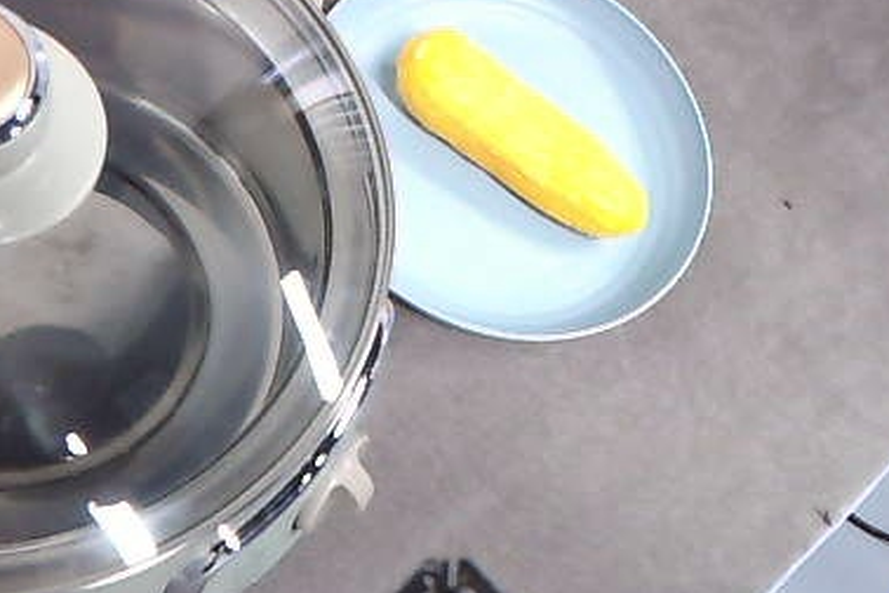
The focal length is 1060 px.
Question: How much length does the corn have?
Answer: 5.3 inches

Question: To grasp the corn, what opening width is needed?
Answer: 1.7 inches

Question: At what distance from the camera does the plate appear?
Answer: 19.1 inches

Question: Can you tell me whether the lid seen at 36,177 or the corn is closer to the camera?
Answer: The lid

